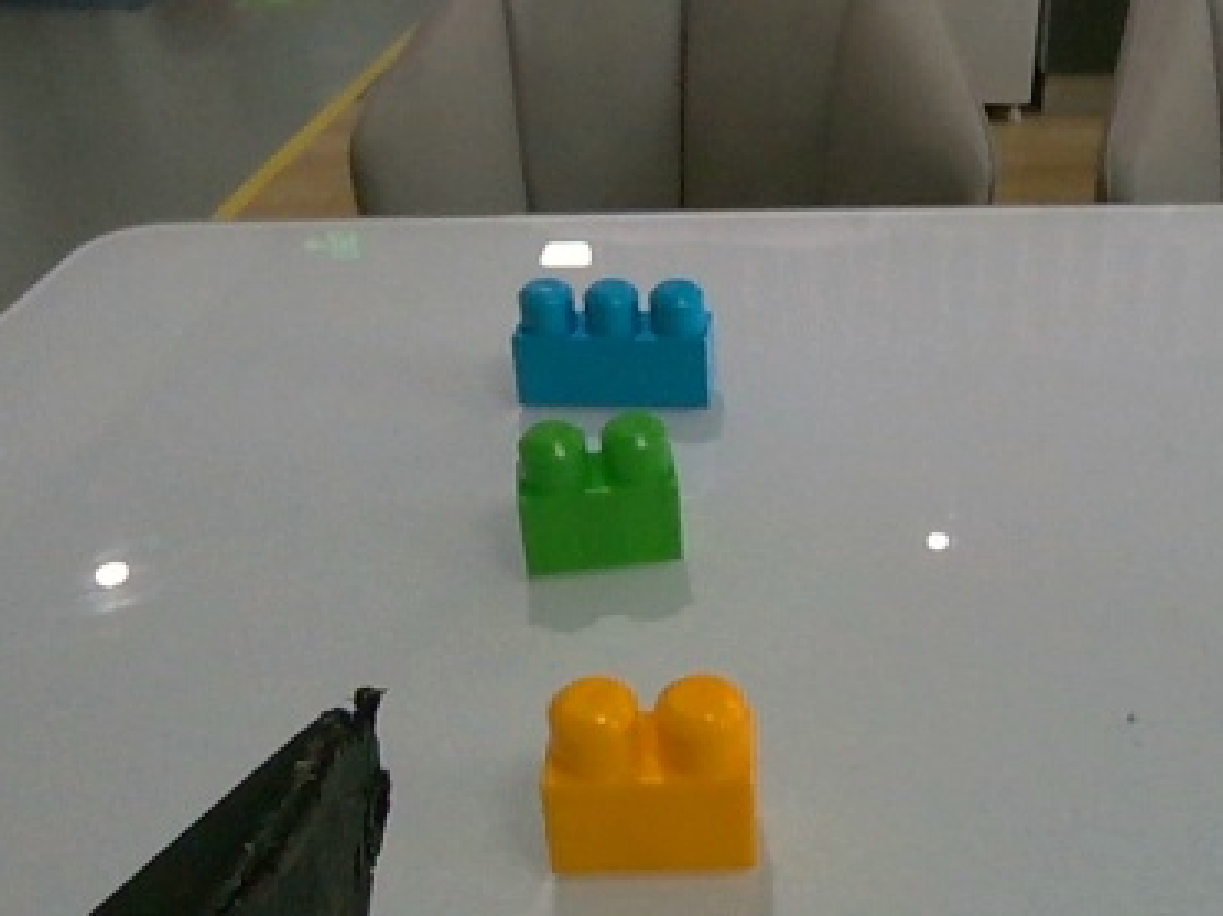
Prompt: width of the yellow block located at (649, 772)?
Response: Somewhere near 6.2cm.

